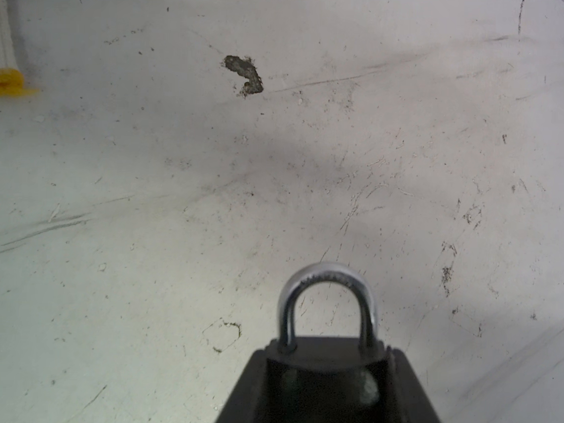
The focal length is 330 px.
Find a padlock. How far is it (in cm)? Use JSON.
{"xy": [326, 372], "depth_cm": 8.0}
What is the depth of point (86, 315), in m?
0.19
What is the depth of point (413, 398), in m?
0.07
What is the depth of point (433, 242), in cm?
32.2
